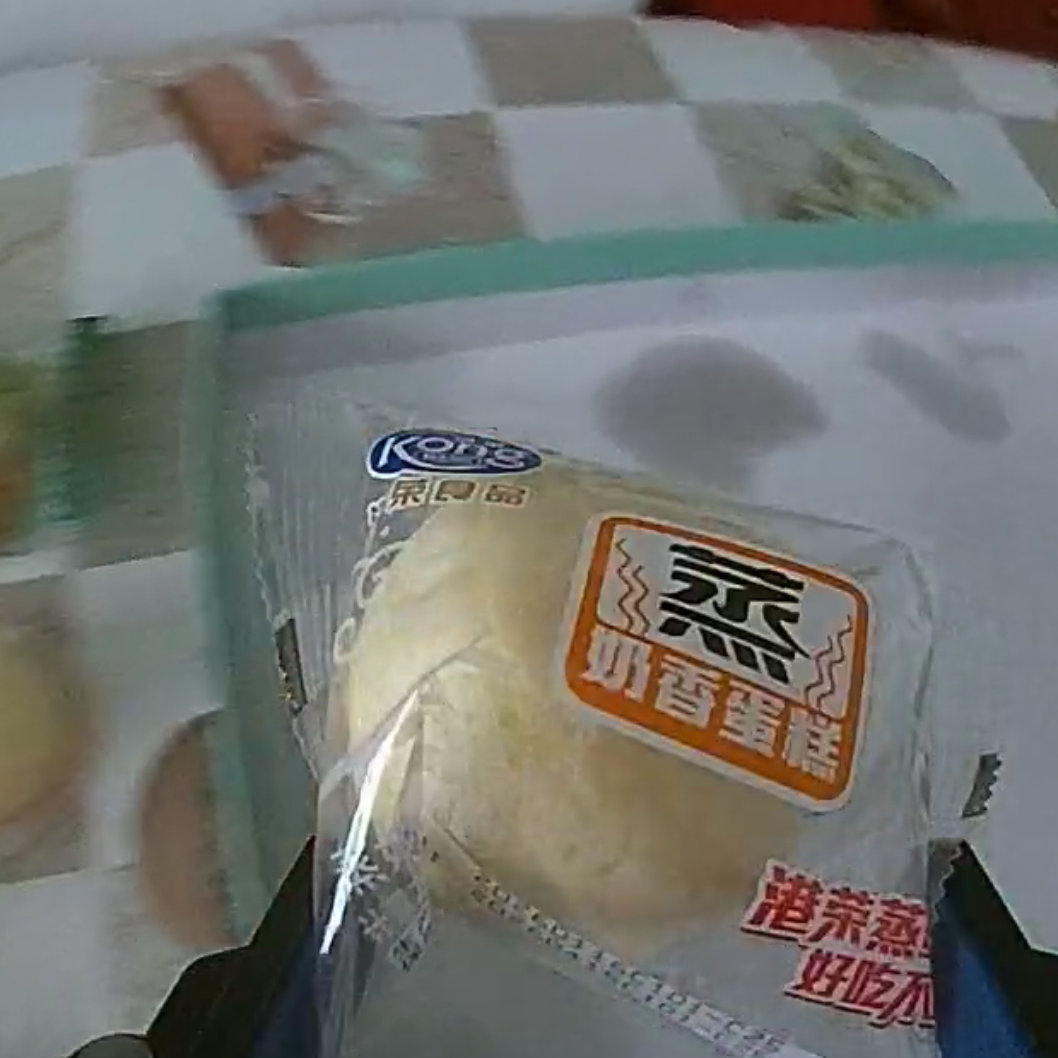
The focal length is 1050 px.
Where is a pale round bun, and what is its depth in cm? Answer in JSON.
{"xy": [629, 838], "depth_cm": 9.3}
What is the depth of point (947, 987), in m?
0.095
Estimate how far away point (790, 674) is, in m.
0.101
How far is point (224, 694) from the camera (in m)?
0.164
